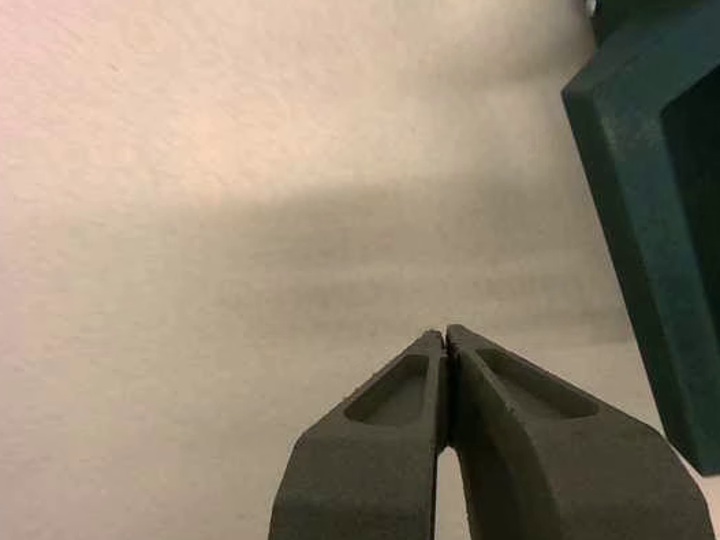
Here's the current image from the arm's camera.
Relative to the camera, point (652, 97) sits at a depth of 5.5 in.
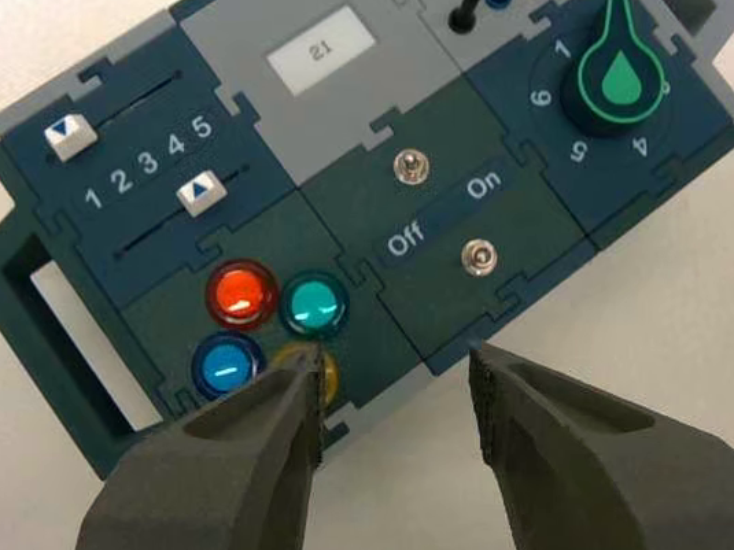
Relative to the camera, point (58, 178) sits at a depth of 10.9 in.
